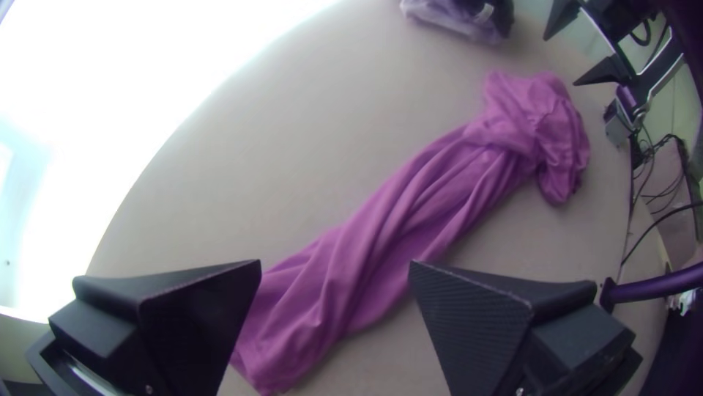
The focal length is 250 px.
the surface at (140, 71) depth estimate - 34.0cm
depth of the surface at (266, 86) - 37.3cm
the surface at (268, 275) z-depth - 24.5cm
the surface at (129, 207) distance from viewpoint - 34.2cm
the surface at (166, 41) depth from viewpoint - 34.4cm
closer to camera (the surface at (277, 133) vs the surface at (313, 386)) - the surface at (313, 386)
